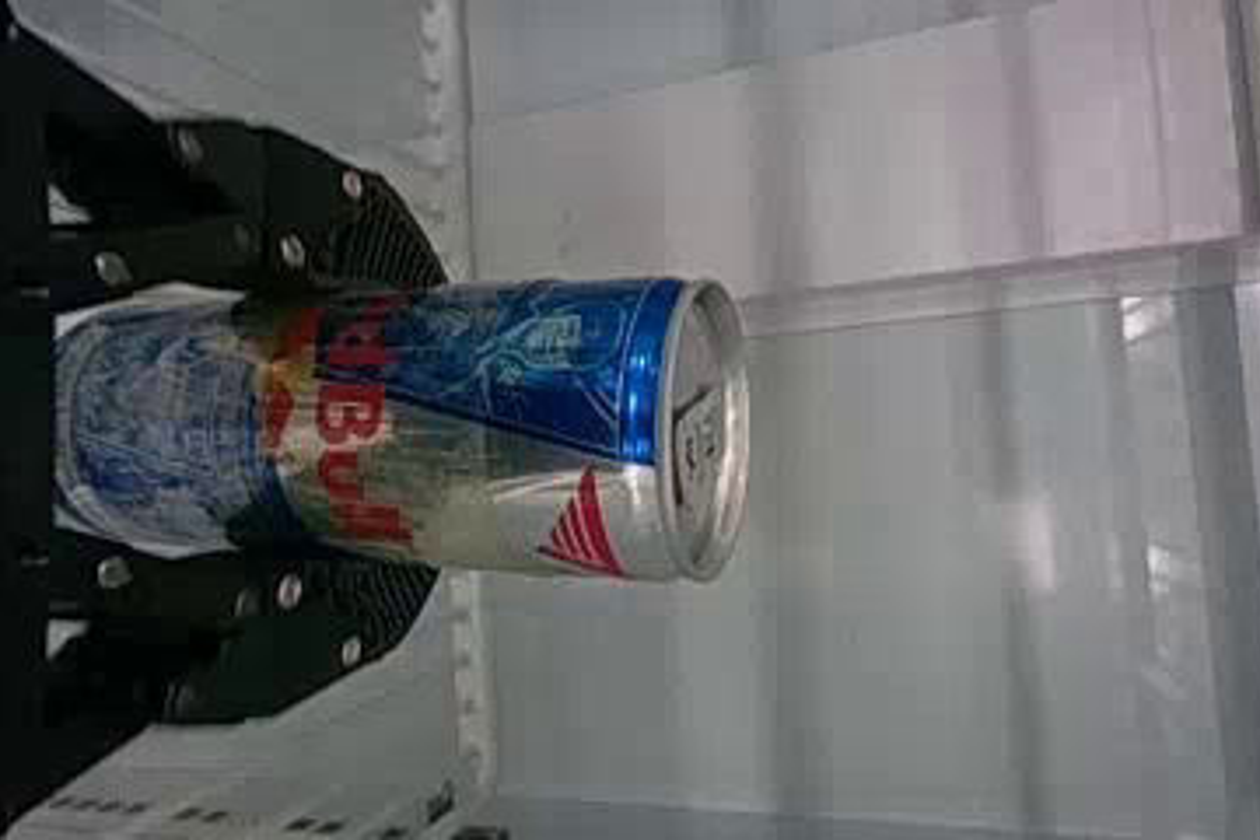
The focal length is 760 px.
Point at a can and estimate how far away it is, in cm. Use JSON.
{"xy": [474, 428], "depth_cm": 12.5}
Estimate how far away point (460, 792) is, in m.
0.28
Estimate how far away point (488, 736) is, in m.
0.29
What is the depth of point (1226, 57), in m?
0.23
